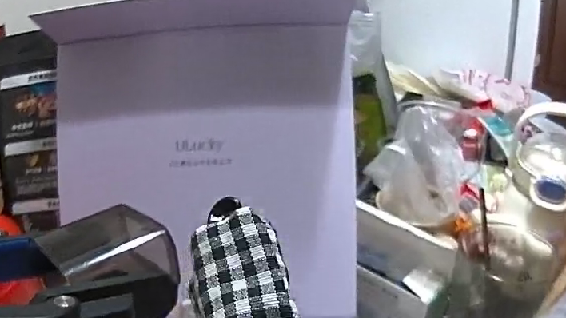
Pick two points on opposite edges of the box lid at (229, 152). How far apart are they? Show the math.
Physical size ≈ 22.3 cm
Edges: (58, 148), (354, 155)
Size in pixels = √((354 − 58)² + (155 − 148)²) = 296 px
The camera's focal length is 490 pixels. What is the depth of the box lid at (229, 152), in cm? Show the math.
Distance from the camera = focal length × physical size / size in pixels = 490 × 22.3 / 296 = 36.9 cm
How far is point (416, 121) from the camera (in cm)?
43.6
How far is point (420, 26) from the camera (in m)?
0.851
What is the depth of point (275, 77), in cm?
34.4
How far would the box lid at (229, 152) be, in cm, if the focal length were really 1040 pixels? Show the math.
Distance from the camera = focal length × physical size / size in pixels = 1040 × 22.3 / 296 = 78.4 cm
